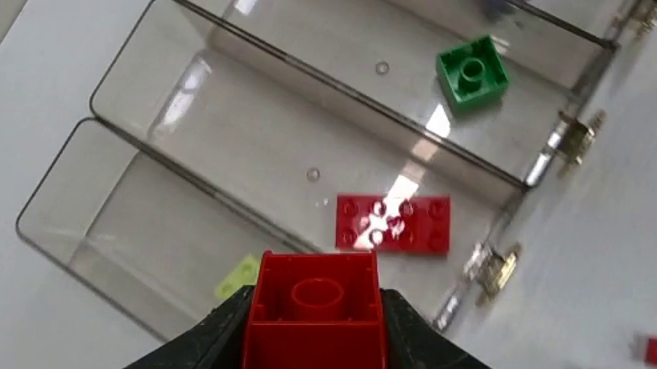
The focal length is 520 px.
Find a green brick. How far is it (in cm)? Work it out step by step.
Location: (472, 75)
Opposite edges: (459, 45), (484, 104)
Size in the image = √((484 - 459)² + (104 - 45)²) = 64 px
Real size ≈ 3.6 cm
Depth = focal length × real size / size in the image = 520 × 3.6 / 64 = 29.2 cm
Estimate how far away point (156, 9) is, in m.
0.29
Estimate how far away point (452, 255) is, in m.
0.30
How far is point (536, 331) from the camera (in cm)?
29.5
